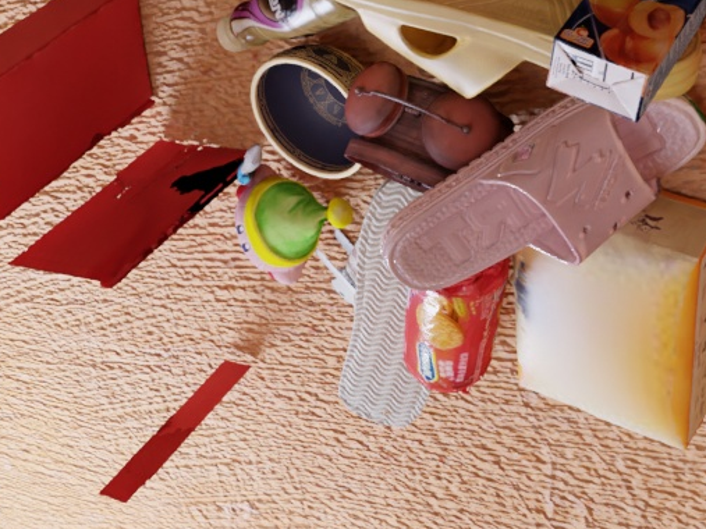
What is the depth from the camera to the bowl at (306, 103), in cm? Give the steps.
Edge pixels: (316, 43), (316, 177)
Actual size across the view: about 10.8 cm
Size in the image = 177 - 43 = 134 px
Focal length: about 1280 px
Depth = focal length * actual size / size in the image = 1280 * 10.8 / 134 = 103.2 cm
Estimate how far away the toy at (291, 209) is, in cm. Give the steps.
Edge pixels: (243, 156), (352, 223)
Actual size across the view: about 11.0 cm
Size in the image = sqrt((352 - 243)^2 + (223 - 156)^2) = 128 px
Depth = focal length * actual size / size in the image = 1280 * 11.0 / 128 = 110.0 cm
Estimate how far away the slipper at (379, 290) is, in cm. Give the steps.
Edge pixels: (387, 181), (387, 427)
Actual size across the view: about 21.3 cm
Size in the image = 427 - 181 = 246 px
Depth = focal length * actual size / size in the image = 1280 * 21.3 / 246 = 110.8 cm
